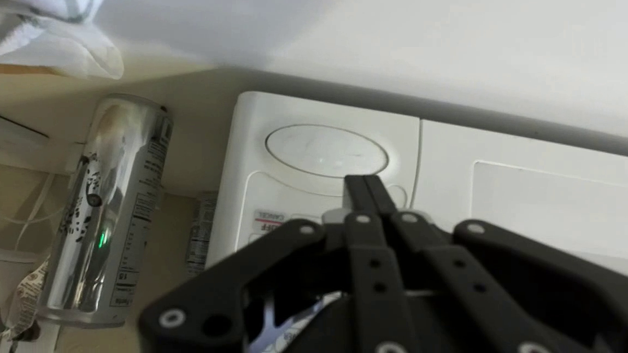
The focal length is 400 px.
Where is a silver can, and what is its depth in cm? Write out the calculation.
Location: (108, 211)
Opposite edges: (77, 327), (140, 98)
Span in pixels = √((140 − 77)² + (327 − 98)²) = 238 px
True span ≈ 14.6 cm
Depth = focal length × true span ÷ span in pixels = 400 × 14.6 ÷ 238 = 24.5 cm
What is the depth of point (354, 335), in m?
0.075
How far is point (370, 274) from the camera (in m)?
0.093
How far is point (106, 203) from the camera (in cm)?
24.9
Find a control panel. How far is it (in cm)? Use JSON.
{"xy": [257, 189], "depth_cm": 19.3}
